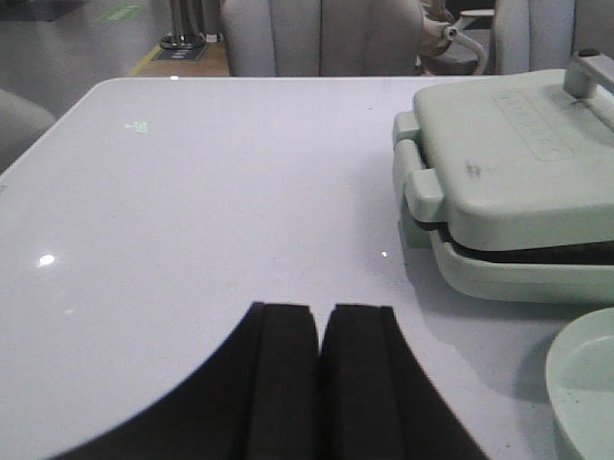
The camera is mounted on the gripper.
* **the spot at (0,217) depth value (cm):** 54.6
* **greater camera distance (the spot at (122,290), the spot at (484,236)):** spot at (122,290)
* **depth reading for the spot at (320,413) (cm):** 8.3
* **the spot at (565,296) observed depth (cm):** 38.0
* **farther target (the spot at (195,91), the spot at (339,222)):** spot at (195,91)
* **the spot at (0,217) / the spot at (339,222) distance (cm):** 33.2
